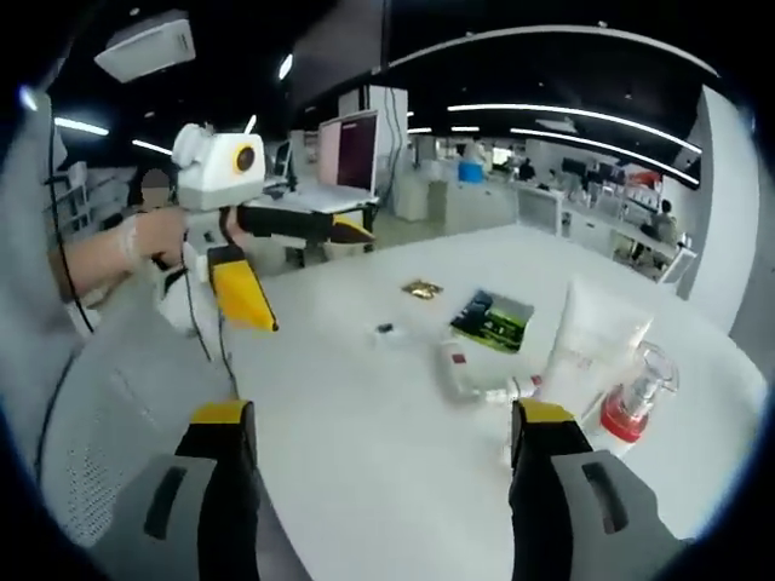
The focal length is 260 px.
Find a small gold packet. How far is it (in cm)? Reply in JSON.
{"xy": [422, 288], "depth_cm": 49.3}
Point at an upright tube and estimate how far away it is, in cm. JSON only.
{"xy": [593, 351], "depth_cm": 11.3}
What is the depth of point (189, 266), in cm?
13.8
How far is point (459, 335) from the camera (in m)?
0.368
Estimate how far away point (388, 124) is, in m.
3.950
